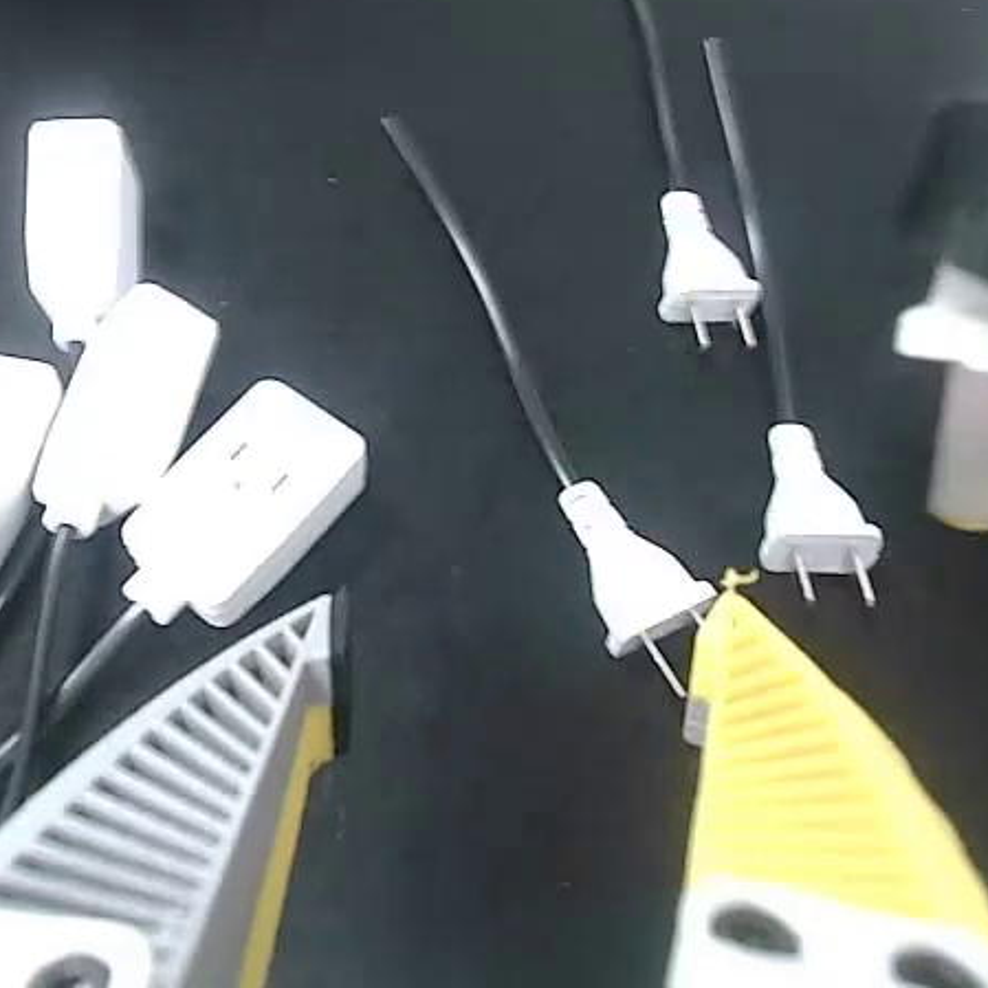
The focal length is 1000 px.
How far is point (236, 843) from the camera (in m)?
0.086
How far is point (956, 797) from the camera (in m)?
0.209
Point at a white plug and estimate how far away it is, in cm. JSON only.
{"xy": [707, 284], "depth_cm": 26.4}
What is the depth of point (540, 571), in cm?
22.8
